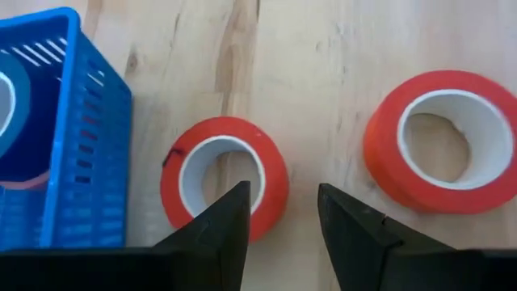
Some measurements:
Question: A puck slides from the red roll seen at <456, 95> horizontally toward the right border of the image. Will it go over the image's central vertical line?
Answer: no

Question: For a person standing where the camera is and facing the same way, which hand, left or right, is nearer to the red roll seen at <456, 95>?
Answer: right

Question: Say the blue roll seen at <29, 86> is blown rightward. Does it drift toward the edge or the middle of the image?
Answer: the middle

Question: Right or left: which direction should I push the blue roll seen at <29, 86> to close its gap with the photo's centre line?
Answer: right

